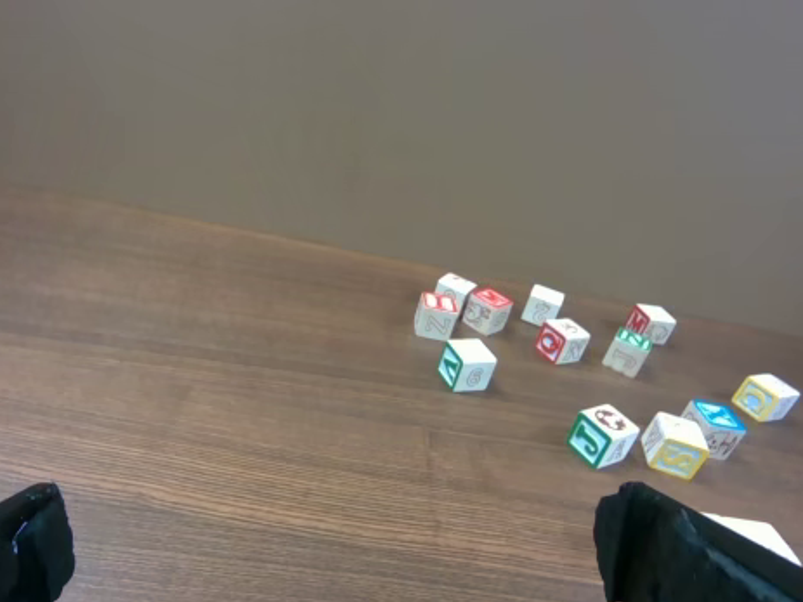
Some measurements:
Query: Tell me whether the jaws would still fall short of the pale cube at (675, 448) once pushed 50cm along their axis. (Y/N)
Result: N
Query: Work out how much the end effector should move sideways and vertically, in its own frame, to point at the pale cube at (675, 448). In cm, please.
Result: right by 22.8cm, down by 18.1cm
